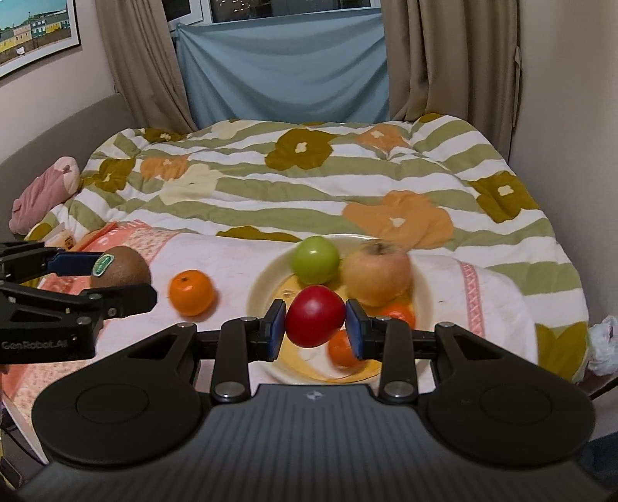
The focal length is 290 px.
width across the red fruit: 3.3 centimetres.
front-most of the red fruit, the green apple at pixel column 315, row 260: The red fruit.
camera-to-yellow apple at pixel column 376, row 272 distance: 27.0 centimetres.
